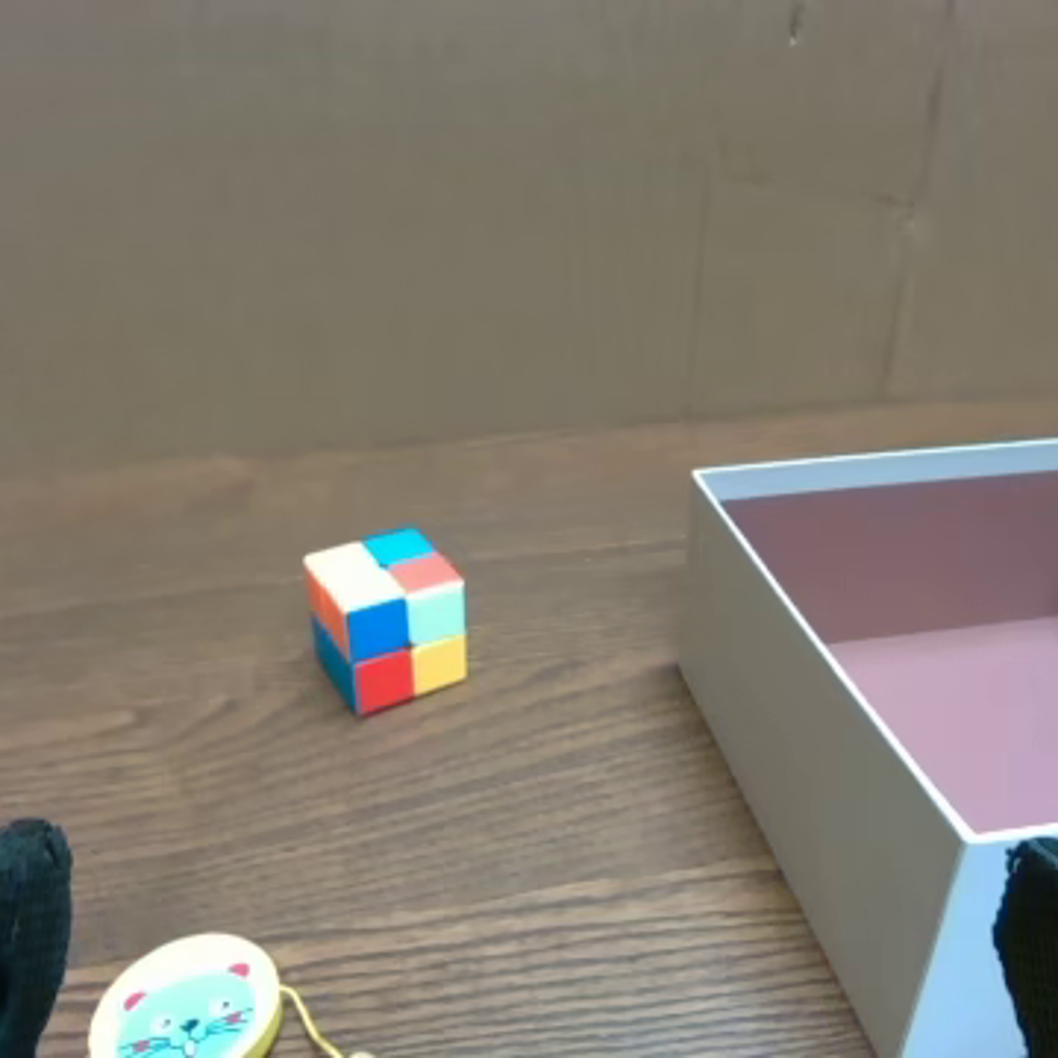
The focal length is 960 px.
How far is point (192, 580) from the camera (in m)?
0.47
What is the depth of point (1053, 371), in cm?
68.7
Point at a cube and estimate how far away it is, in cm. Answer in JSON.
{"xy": [383, 583], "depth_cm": 37.0}
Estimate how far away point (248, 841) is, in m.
0.32
